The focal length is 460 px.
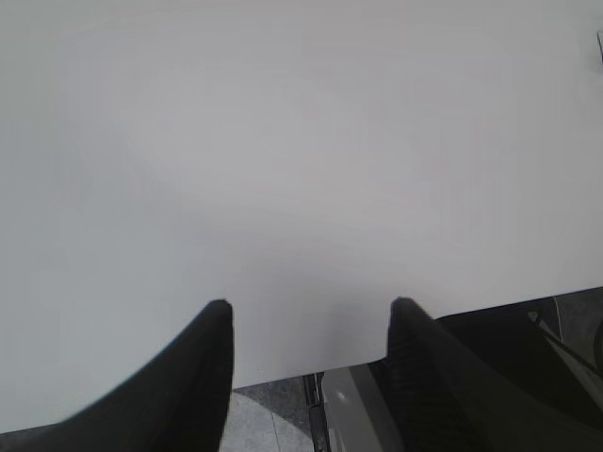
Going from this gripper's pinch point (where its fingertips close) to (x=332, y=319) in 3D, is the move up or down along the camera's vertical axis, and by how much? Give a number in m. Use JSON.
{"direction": "down", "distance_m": 0.053}

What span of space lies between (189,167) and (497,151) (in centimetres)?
23.8

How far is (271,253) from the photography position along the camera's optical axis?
1.178 feet

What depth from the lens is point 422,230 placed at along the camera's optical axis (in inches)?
14.29

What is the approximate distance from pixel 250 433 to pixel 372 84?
1.093 meters

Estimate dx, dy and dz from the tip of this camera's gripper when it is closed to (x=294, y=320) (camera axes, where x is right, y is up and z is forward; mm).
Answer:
(-8, -54, 240)

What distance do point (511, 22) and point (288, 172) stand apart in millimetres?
206

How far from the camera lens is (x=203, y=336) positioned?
0.097 metres

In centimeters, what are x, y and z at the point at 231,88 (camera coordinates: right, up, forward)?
(-5.4, 9.3, 35.4)

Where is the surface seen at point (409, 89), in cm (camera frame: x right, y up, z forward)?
(8.3, 9.3, 35.9)

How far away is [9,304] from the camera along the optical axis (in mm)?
350

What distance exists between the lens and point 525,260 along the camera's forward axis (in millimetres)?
366

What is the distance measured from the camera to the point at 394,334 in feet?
0.363

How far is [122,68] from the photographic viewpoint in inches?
13.82

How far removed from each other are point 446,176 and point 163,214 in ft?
0.722

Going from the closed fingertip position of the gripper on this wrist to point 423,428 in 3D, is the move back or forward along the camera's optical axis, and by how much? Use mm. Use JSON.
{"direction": "back", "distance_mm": 29}

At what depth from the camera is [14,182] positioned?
0.350 m

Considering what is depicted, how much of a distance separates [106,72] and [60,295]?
171 mm

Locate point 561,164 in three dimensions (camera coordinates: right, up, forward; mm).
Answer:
(202, 36, 364)

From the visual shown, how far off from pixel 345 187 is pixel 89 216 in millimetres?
195

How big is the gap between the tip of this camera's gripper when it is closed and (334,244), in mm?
241

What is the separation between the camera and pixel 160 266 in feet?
1.166
